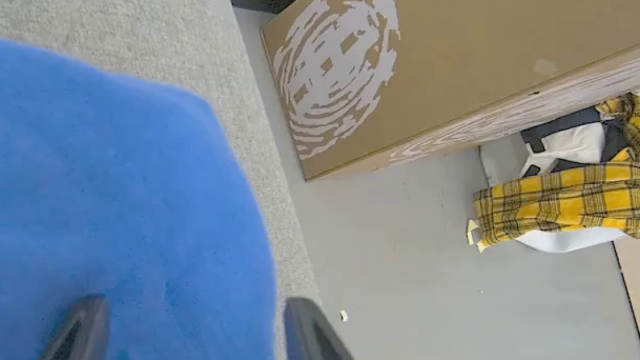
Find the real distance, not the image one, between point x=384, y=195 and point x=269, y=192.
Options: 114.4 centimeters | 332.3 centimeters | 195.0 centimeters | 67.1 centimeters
67.1 centimeters
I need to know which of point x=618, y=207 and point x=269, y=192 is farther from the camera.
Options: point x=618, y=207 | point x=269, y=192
point x=618, y=207
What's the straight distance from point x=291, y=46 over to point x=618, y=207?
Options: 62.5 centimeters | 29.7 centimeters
62.5 centimeters
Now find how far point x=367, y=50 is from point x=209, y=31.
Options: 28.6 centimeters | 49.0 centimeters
49.0 centimeters
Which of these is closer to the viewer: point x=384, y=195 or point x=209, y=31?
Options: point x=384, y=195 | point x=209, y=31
point x=209, y=31
